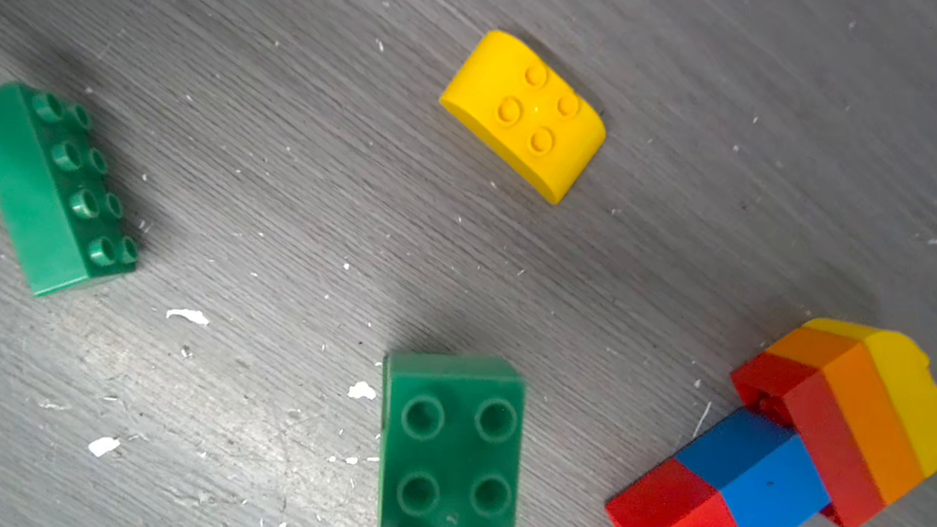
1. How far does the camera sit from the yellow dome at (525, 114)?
Around 18.4 cm.
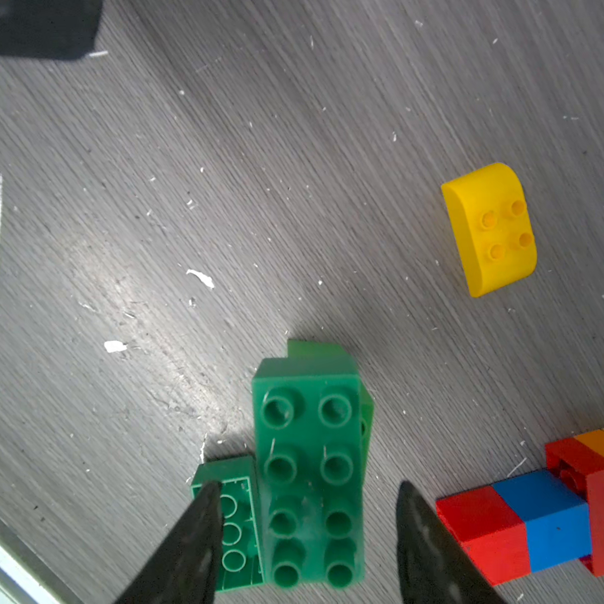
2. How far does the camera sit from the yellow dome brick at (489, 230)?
Around 17.3 cm.
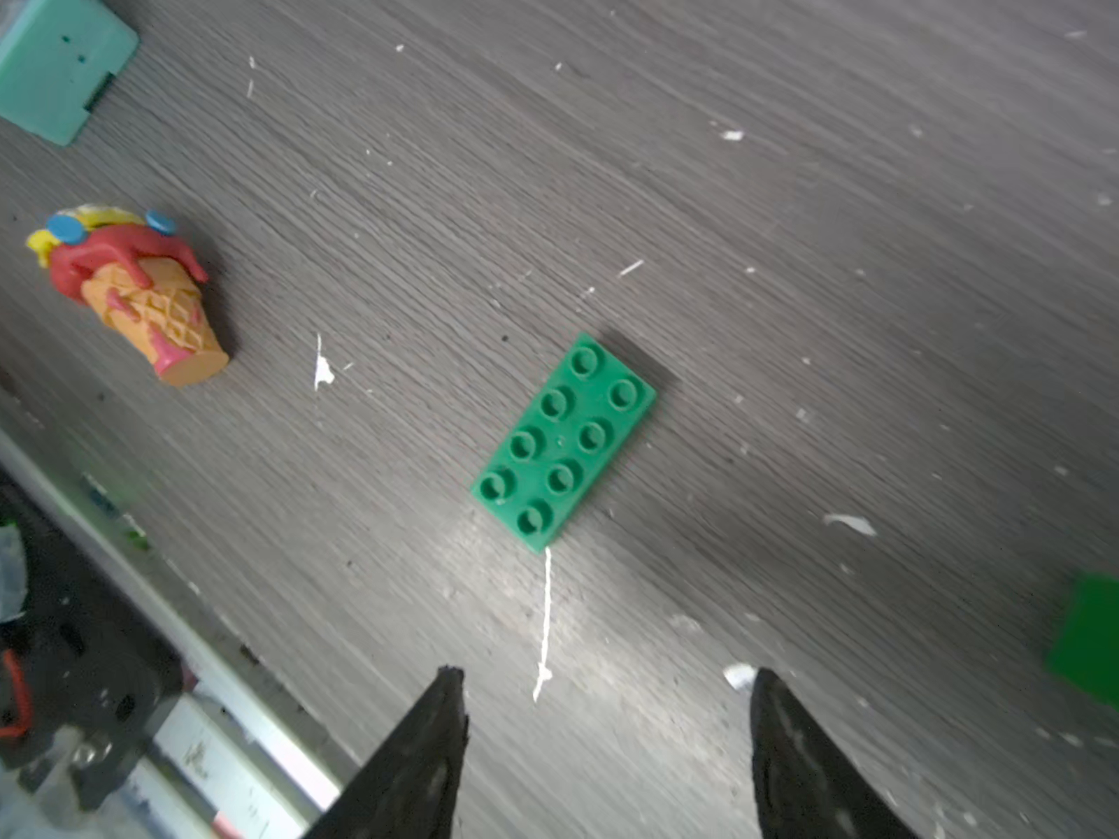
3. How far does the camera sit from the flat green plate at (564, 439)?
Around 15.0 cm.
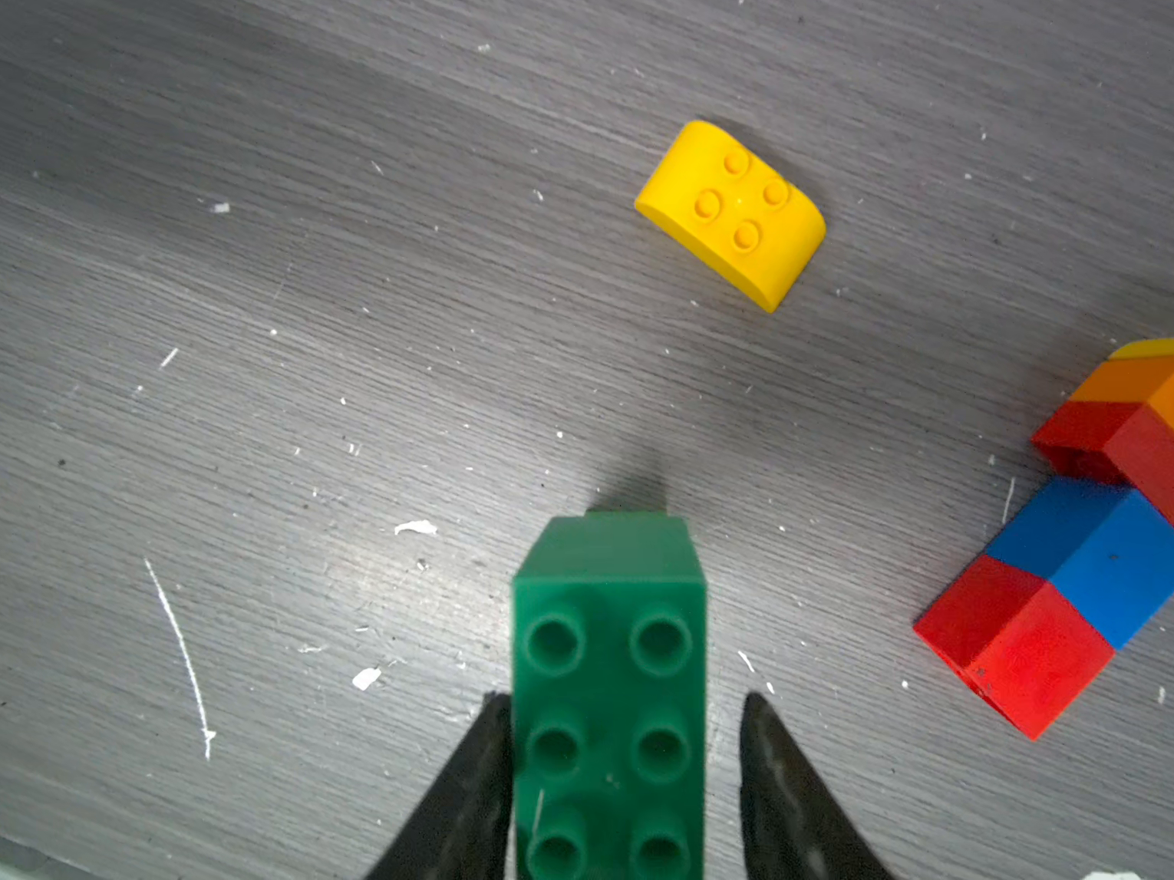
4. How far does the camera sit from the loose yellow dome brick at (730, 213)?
Around 16.9 cm.
